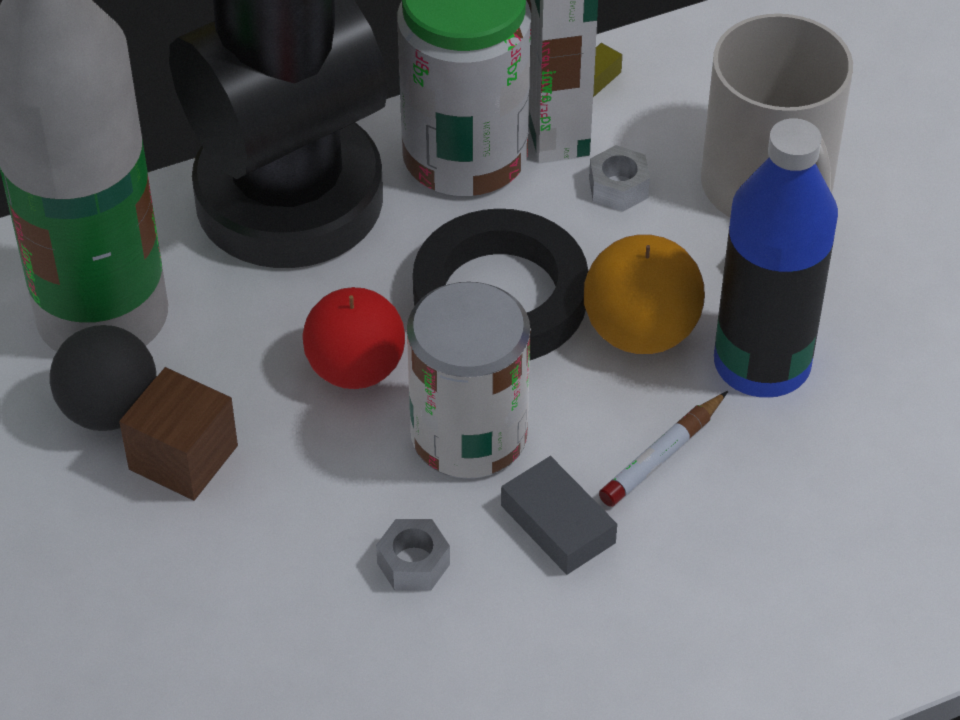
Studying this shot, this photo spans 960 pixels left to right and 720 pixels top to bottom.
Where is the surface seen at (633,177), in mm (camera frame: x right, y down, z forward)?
(105, -125, 1601)

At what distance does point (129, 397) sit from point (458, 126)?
291 mm

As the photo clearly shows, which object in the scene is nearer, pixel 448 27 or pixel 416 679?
pixel 416 679

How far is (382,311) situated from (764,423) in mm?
253

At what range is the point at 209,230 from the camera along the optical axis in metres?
1.580

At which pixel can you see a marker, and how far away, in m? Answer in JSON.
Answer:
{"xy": [659, 451], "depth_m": 1.463}

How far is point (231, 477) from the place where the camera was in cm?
146.6

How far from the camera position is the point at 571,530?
4.643ft

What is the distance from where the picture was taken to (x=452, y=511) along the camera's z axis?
1.450 m

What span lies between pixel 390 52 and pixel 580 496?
1.230 meters

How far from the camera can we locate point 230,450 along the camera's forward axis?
1.474 meters

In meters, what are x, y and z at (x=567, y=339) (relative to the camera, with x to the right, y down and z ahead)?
(0.057, -0.013, 1.535)

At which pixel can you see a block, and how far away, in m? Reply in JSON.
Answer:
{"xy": [558, 515], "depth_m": 1.422}

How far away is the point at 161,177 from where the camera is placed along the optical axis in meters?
1.629

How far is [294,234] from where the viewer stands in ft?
5.085

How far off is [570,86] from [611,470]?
280mm

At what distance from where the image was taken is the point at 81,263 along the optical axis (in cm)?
145.0

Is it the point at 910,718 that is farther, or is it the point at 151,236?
the point at 151,236

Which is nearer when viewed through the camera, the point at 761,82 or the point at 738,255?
the point at 738,255
